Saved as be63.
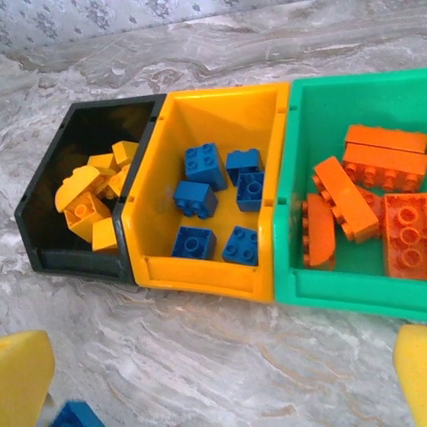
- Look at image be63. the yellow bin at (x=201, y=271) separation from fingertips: 0.181 meters.
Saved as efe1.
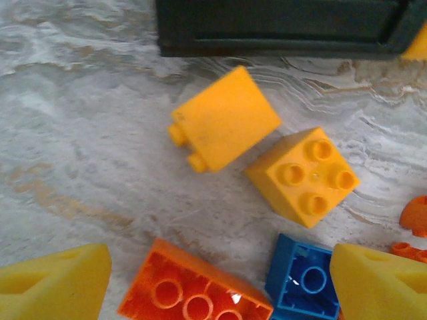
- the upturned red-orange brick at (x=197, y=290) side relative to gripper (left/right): Left.
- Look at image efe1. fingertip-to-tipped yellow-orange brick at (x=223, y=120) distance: 0.056 meters.
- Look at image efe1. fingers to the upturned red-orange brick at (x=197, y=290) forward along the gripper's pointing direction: 0.014 meters.
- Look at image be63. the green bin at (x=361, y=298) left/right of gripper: Right.
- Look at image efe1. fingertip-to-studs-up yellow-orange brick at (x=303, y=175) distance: 0.047 meters.
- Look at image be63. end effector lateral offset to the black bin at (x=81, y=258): 0.127 meters left.
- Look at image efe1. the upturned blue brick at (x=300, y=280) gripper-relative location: 0.039 meters right, 0.036 meters down and 0.021 meters forward.
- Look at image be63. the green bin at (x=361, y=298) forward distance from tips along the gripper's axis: 0.118 meters.
